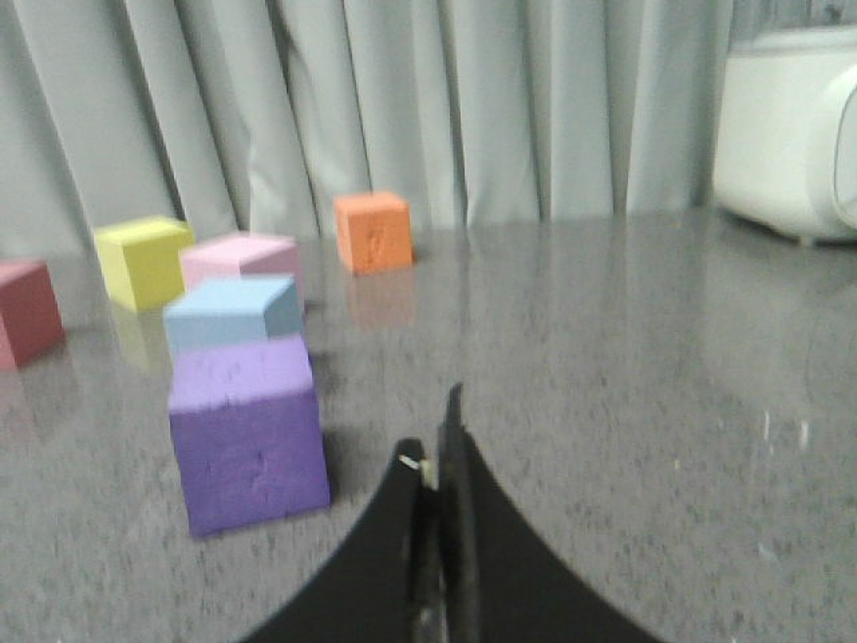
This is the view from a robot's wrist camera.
the purple cube located at [245, 427] width, estimated - 57 mm
est. length of the purple cube located at [245, 427] - 81 mm
the purple cube located at [245, 427] depth from viewpoint - 270 mm
